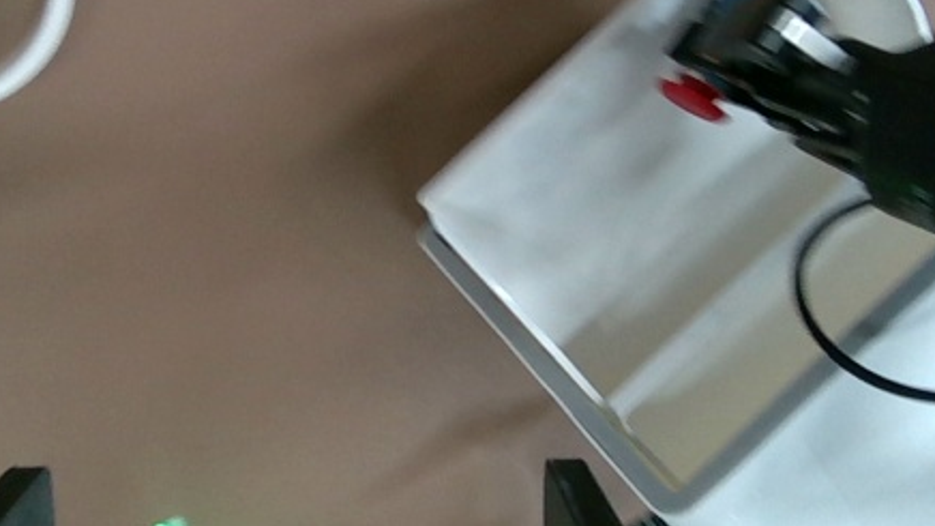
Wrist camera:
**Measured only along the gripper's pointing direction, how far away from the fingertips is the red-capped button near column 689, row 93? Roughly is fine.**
Estimated 29cm.

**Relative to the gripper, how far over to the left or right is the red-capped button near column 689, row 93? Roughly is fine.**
19cm right or so.

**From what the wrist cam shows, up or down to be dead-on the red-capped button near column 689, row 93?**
Up, in its own frame.

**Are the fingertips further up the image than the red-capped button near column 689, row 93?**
No.

